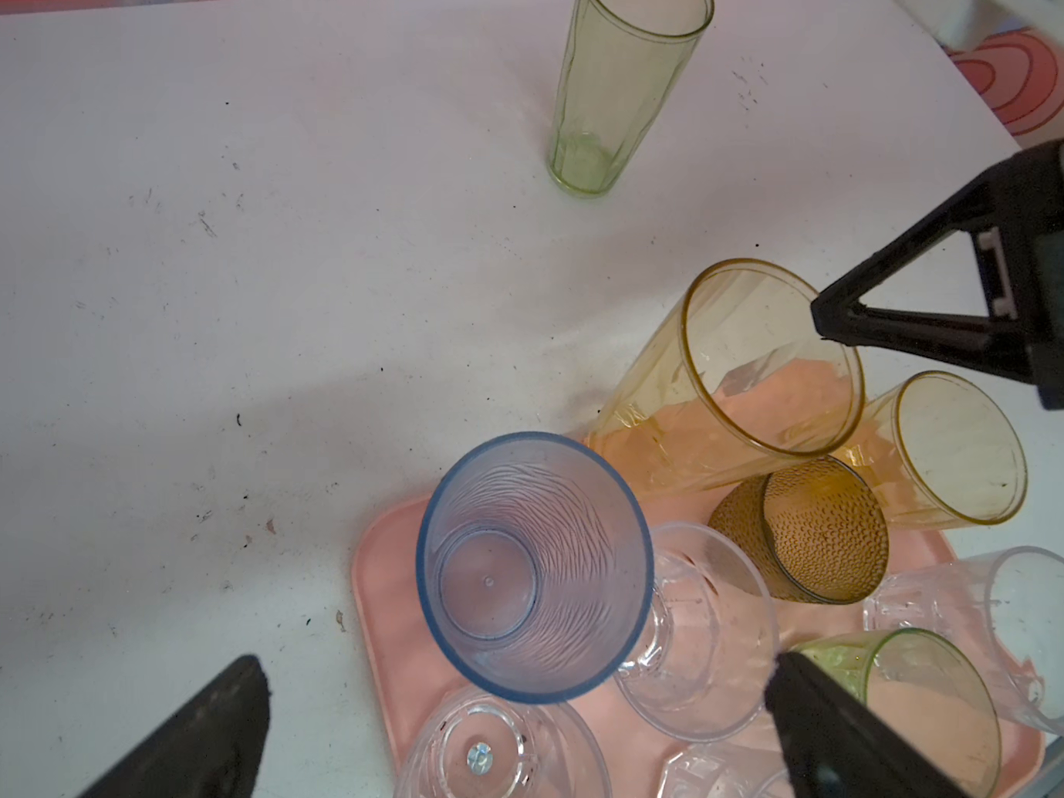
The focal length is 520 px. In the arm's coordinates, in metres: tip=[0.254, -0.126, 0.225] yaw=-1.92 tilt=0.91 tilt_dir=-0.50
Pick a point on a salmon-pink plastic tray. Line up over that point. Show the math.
Salmon-pink plastic tray: at (414, 676)
Spot straight below the gripper: (469, 675)
Offset right in the image ≈ -0.014 m
Offset up in the image ≈ -0.005 m
Image right, in the arm's axes = (cos(yaw), sin(yaw)) = (cos(-1.92), sin(-1.92)) = (-0.342, -0.940)
Image up, in the arm's axes = (-sin(yaw), cos(yaw)) = (0.940, -0.342)
Move = offset right · image right + offset up · image up = -0.014 · (-0.342, -0.940) + (-0.005) · (0.940, -0.342) = (0.000, 0.015) m
Target = tip + move = (0.254, -0.126) + (0.000, 0.015) = (0.254, -0.111) m
Distance to move = √(0.000² + 0.015²) = 0.015 m
Lined up before the move (within 0.02 m)? 0.015 < 0.02, so yes
